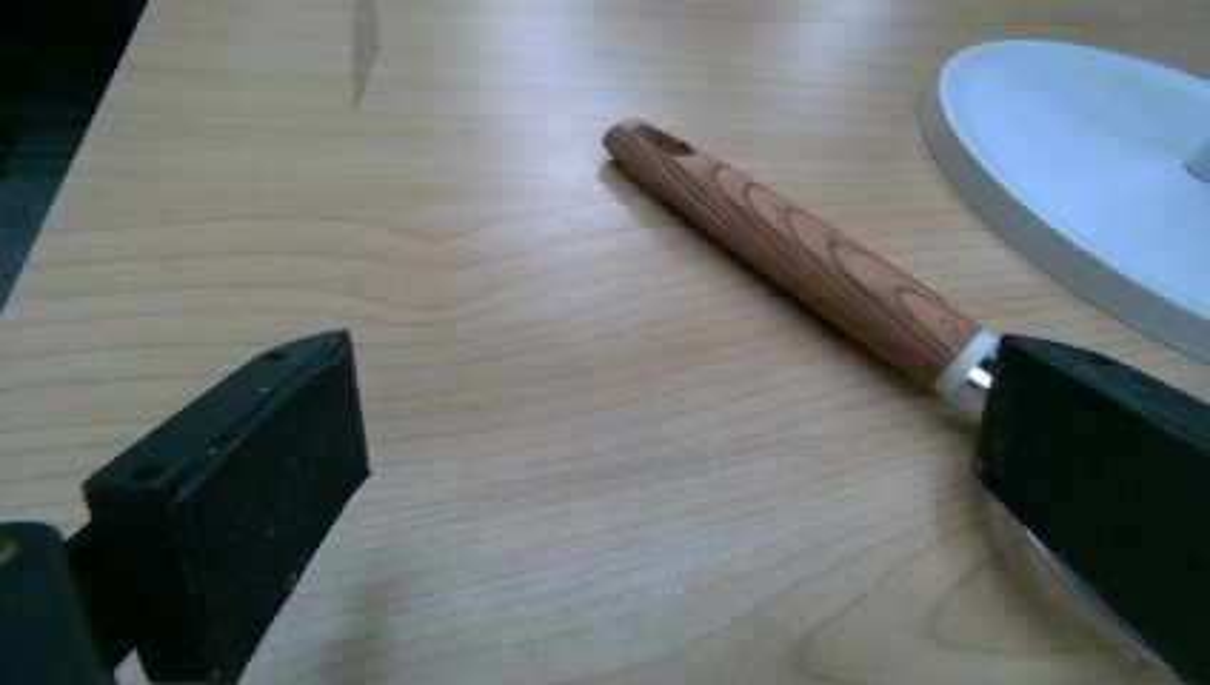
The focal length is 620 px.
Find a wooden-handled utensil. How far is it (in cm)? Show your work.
Pixel: (797, 258)
Opposite edges: (613, 129), (971, 368)
Span in pixels = sqrt((971 - 613)^2 + (368 - 129)^2) = 430 px
True span ≈ 12.0 cm
Depth = focal length * true span / span in pixels = 620 * 12.0 / 430 = 17.3 cm
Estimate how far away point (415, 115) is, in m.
0.201
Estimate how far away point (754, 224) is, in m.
0.167
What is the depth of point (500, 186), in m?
0.182
